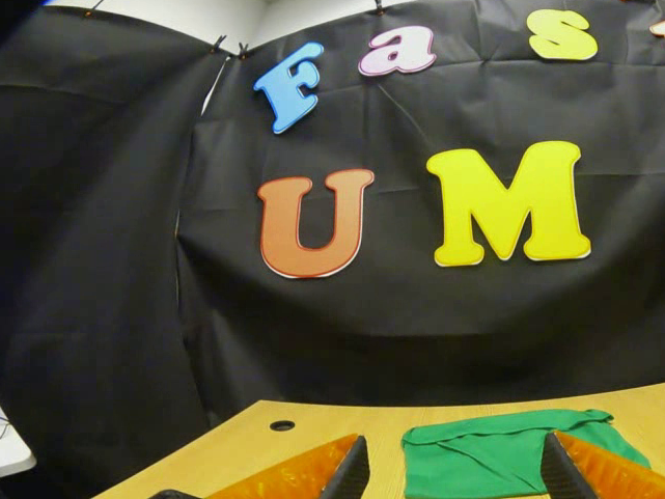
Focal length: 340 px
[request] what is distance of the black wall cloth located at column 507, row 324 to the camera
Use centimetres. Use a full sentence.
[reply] In this image, the depth of the black wall cloth located at column 507, row 324 is roughly 58.6 centimetres.
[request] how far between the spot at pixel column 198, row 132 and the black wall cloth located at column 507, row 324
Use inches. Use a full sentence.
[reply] Between the spot at pixel column 198, row 132 and the black wall cloth located at column 507, row 324, the distance is 42.5 inches.
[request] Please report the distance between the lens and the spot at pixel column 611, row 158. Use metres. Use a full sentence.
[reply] The spot at pixel column 611, row 158 appears at a camera distance of 0.480 metres.
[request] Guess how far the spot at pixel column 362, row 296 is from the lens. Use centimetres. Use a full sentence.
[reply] The spot at pixel column 362, row 296 lies at roughly 72.7 centimetres from the camera.
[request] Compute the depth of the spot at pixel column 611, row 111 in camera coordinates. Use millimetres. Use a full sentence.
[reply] From the lens, the spot at pixel column 611, row 111 is about 476 millimetres away.
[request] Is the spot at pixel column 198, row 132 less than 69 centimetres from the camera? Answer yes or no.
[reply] No.
